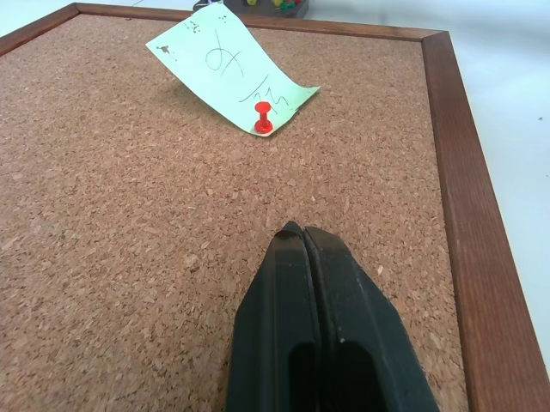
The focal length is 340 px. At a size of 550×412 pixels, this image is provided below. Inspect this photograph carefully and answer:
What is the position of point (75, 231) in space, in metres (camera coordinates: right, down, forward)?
(-0.068, 0.008, 0.114)

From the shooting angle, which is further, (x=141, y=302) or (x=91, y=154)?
(x=91, y=154)

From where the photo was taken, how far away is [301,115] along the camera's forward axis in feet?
0.538

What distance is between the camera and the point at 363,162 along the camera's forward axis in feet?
0.457

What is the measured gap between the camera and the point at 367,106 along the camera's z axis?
17.0 cm

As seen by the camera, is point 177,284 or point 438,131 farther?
point 438,131

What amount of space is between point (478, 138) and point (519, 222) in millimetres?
42

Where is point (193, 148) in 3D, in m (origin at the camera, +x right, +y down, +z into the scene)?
(-0.035, -0.026, 0.145)

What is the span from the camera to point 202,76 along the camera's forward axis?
0.164m

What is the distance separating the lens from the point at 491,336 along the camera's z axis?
0.088 m

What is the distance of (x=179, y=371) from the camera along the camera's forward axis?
0.083 m

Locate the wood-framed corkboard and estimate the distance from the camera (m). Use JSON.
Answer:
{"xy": [130, 215], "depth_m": 0.119}

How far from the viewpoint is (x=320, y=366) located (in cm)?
5.8

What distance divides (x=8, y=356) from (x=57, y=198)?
2.30 inches

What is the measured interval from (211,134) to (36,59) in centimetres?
14.5

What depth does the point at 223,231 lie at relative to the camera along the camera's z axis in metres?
0.114

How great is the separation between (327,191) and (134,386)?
8.7 centimetres

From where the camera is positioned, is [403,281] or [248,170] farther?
[248,170]
